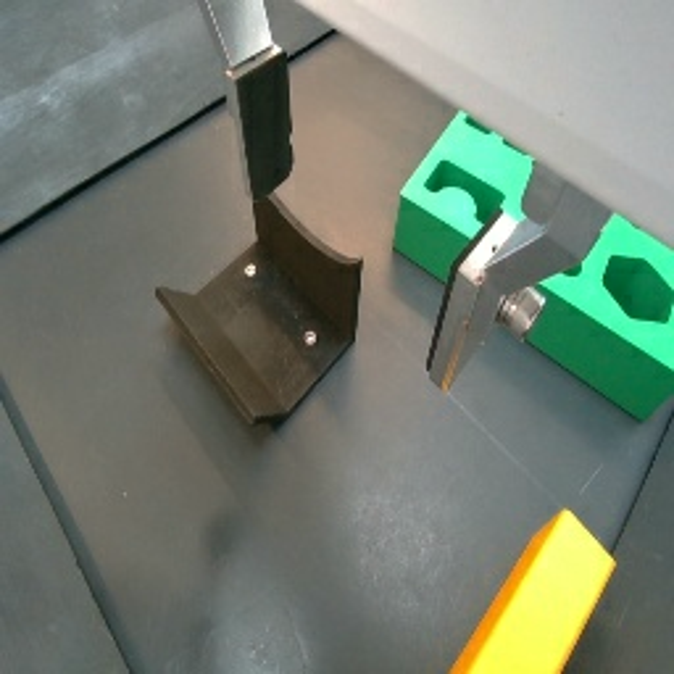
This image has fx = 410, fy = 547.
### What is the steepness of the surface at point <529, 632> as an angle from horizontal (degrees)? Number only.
1

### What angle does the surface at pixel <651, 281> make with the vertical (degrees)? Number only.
6

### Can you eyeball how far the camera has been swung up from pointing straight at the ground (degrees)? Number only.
35

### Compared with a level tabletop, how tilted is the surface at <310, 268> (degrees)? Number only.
89

